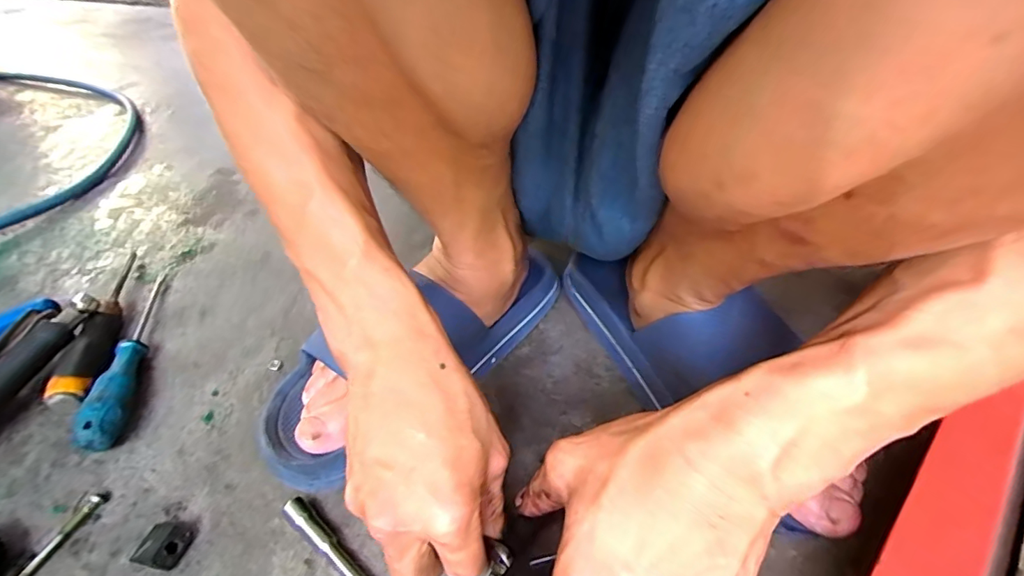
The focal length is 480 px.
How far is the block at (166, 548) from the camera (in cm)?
29.5
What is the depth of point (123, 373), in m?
0.39
